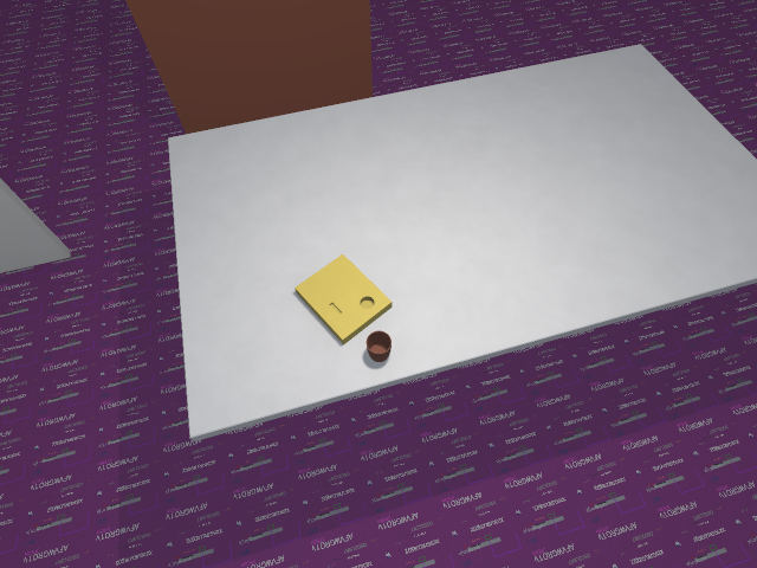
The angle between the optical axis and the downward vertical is 32 degrees.
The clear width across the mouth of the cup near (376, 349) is 2 in.
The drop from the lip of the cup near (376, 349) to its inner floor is 2 in.
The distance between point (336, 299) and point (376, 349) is 5 in.
